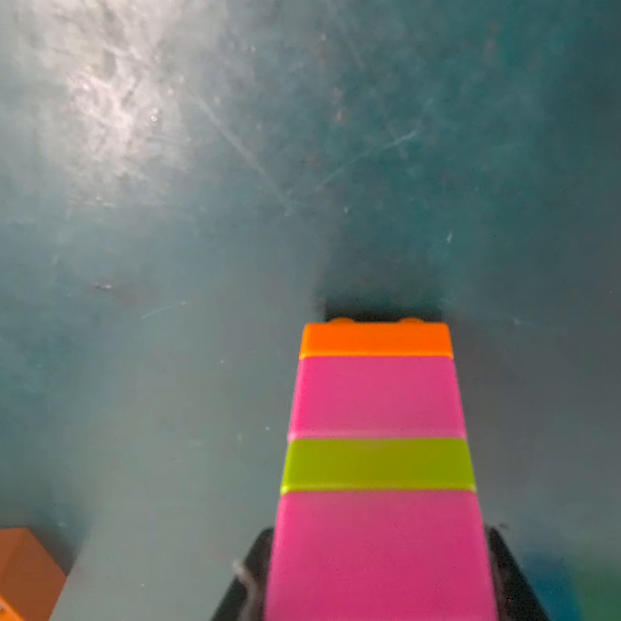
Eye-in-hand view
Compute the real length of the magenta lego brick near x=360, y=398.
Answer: 1.2 inches
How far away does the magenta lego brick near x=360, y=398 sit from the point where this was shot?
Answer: 3.9 inches
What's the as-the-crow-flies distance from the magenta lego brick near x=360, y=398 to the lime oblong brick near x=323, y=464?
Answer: 0.6 inches
